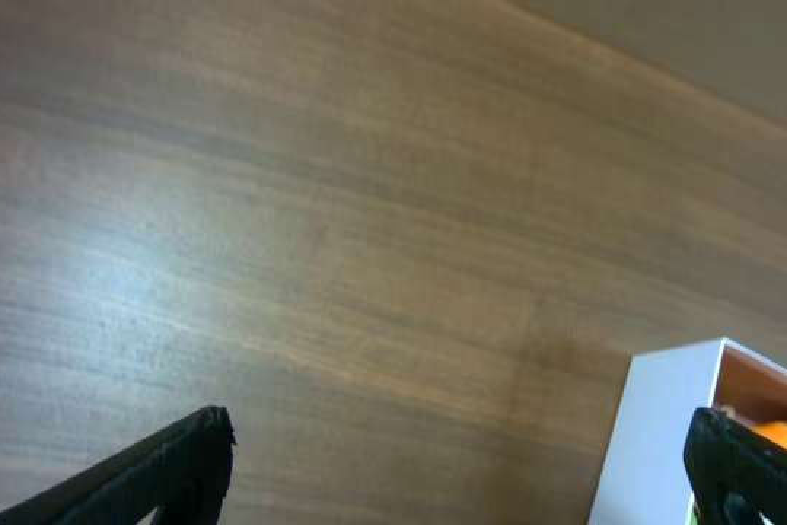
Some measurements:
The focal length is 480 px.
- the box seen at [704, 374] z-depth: 28.5 centimeters
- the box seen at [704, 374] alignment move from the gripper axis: right: 14.7 centimeters / down: 11.3 centimeters
